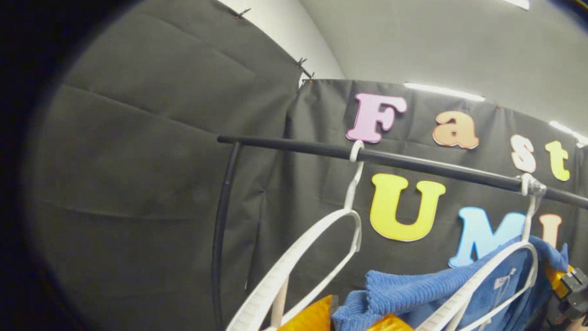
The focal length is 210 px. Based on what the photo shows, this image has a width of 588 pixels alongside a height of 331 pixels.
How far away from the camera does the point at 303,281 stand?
33.31 inches

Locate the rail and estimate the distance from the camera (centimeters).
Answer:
(416, 164), 21.4 centimeters

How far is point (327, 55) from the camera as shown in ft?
6.653

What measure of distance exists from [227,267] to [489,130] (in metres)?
1.591

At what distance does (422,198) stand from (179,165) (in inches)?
41.23

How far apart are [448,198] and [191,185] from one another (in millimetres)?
1126

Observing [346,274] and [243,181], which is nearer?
[346,274]

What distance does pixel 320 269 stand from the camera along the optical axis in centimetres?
83.7

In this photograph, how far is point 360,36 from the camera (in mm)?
1816

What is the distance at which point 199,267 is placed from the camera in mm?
781

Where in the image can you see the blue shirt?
(402,292)

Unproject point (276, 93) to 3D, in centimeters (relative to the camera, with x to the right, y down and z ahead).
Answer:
(-11.7, -47.3, 114.0)

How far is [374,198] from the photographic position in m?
0.882

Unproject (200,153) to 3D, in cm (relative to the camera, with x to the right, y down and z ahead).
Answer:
(-39.6, -6.4, 81.7)

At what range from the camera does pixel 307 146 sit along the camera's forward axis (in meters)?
0.292

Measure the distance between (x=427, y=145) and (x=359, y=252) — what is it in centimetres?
68.2

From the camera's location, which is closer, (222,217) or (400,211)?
(222,217)

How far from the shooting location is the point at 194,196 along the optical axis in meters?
0.799

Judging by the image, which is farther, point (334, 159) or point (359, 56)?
point (359, 56)
